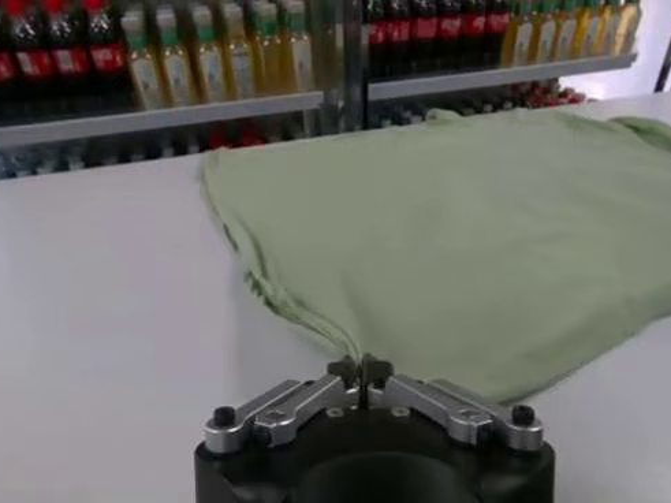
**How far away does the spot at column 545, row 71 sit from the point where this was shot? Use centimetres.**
~127.5 centimetres

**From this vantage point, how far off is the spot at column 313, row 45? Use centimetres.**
~108.3 centimetres

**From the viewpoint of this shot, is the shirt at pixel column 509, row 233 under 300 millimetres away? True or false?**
false

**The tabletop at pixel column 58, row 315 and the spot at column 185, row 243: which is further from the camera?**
the spot at column 185, row 243

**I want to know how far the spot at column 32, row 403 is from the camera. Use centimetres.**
~25.5 centimetres

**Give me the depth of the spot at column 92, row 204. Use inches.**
~18.6 inches

